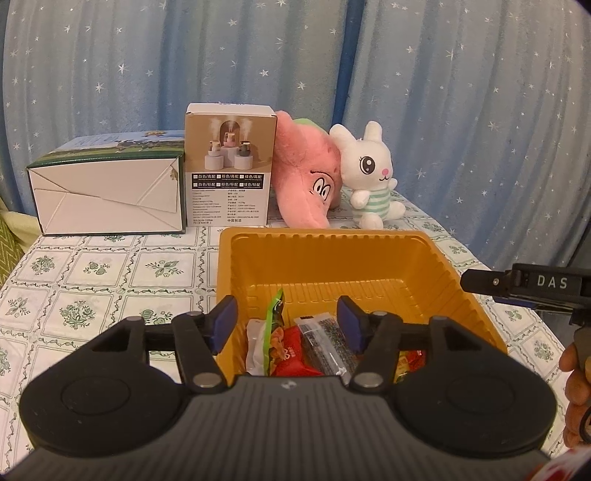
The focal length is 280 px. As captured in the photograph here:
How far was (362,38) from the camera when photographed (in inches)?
19.22

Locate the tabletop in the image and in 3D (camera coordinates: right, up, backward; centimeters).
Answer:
(111, 266), at (-23.7, -4.4, -31.3)

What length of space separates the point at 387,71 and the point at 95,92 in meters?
0.768

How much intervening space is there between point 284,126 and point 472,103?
60.6cm

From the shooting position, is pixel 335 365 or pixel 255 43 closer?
pixel 335 365

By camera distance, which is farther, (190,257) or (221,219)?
(221,219)

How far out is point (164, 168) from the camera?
347 millimetres

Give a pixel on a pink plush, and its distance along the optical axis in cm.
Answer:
(307, 178), 44.0 cm

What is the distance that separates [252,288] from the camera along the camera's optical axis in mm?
320

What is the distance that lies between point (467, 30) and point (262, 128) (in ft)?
2.234

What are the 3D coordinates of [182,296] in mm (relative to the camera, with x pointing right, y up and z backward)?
(-123, -72, -297)

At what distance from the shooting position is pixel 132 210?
14.30 inches

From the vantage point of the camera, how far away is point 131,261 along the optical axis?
0.331m

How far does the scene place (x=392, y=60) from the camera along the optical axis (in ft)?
1.675

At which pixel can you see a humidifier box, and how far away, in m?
(231, 167), 0.394 m

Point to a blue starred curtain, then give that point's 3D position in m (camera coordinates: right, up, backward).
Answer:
(443, 93), at (0.427, 0.386, -0.597)

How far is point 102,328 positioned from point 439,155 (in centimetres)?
85.1

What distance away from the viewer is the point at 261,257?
31.4 cm

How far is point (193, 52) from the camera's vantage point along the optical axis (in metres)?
0.560

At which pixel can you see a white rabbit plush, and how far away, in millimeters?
[373,174], 429 millimeters

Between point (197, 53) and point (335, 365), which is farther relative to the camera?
point (197, 53)

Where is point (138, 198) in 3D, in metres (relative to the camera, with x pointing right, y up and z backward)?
(-0.219, 0.052, -0.358)

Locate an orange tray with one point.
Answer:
(332, 255)
